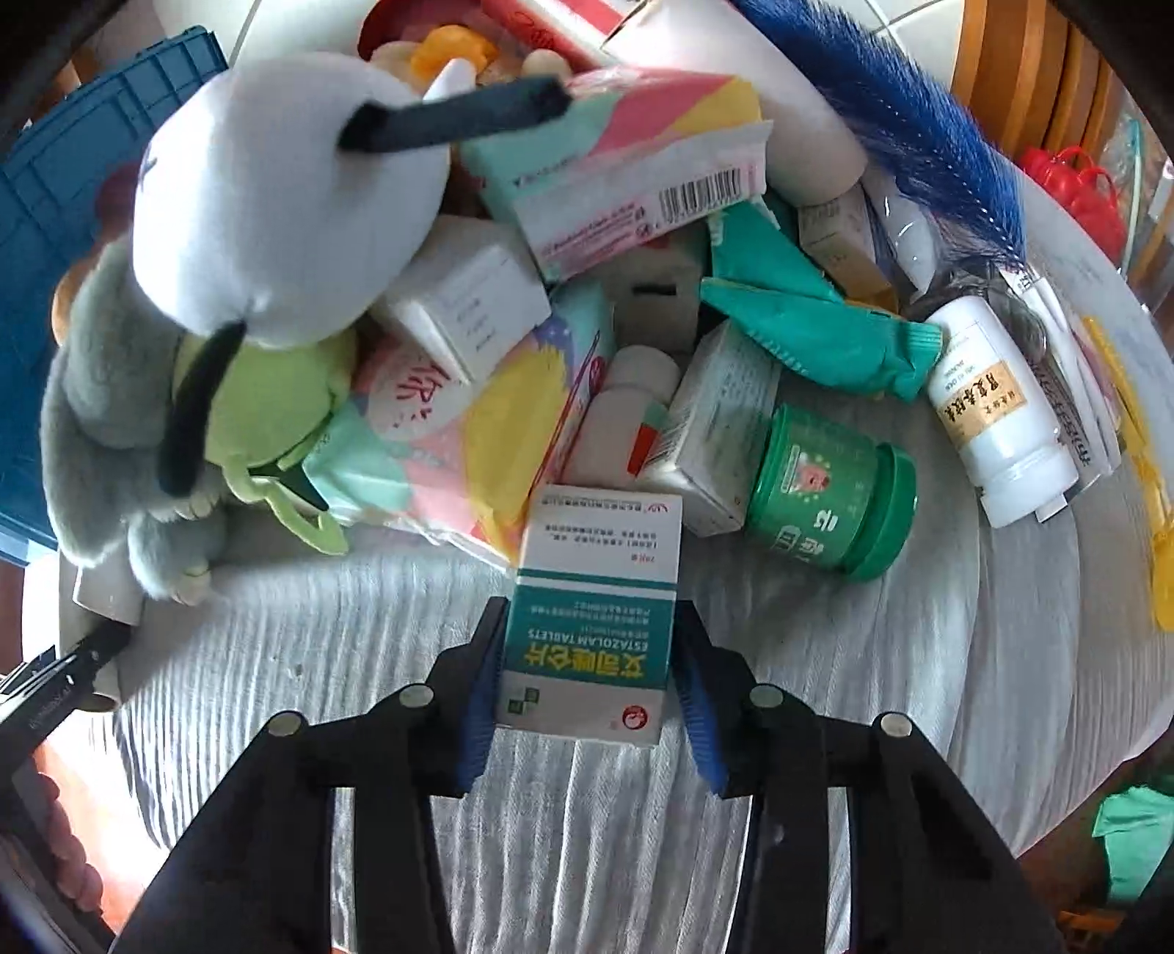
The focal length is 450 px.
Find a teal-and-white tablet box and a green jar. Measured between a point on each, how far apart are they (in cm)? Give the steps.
Teal-and-white tablet box: at (597, 594), depth ≈ 9.5 cm
Green jar: at (829, 491), depth ≈ 9.6 cm
Offset across the image ≈ 5.9 cm
Depth offset = 9.6 − 9.5 = 0.1 cm
Straight-line distance = √(offset across the image² + depth offset²) = √(5.9² + 0.1²) = 5.9 cm
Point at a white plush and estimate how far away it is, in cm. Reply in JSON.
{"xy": [271, 213], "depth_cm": 4.7}
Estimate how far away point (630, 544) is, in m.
0.097
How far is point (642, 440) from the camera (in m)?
0.106
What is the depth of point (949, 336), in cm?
10.4
